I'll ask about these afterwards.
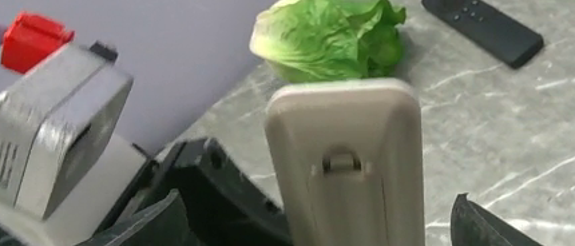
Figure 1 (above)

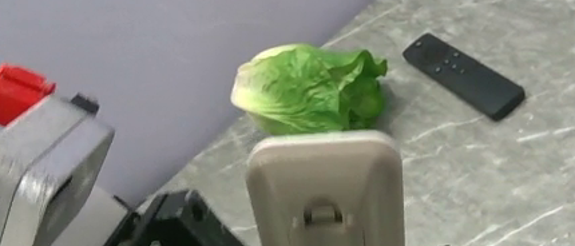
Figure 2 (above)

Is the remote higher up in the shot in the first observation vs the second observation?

yes

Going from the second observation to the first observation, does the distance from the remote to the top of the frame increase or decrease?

decrease

